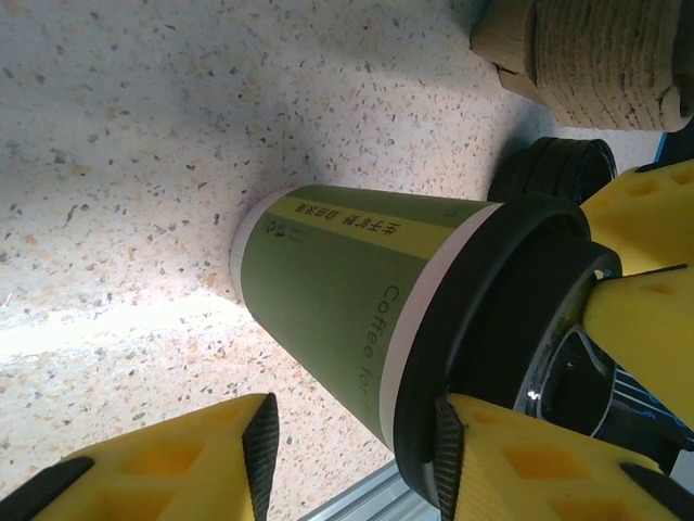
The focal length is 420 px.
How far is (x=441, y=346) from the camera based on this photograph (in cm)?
9.0

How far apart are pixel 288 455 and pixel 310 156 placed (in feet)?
0.523

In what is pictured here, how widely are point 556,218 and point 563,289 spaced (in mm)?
24

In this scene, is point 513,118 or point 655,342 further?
point 513,118

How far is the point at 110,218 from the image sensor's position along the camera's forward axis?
0.445 ft

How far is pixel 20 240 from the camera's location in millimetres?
121

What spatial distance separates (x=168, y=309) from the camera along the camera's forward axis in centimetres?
15.9

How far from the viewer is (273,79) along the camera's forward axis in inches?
6.34

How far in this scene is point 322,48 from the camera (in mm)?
172

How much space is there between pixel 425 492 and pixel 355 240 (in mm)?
68

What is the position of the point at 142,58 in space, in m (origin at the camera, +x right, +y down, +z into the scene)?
(-0.063, -0.062, 0.129)

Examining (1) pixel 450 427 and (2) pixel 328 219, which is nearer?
(1) pixel 450 427

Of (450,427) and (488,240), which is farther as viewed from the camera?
(488,240)

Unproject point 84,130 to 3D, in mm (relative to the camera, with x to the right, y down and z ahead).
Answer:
(-78, -38, 124)

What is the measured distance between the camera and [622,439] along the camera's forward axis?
411 millimetres

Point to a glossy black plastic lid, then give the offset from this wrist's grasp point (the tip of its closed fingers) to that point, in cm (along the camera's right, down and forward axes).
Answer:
[477,315], offset (2.8, -2.2, 0.0)

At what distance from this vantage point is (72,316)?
136 mm

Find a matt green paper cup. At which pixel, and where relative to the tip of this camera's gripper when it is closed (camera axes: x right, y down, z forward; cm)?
(326, 282), offset (-0.7, -2.8, 2.9)

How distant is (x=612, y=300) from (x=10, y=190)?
0.162 meters
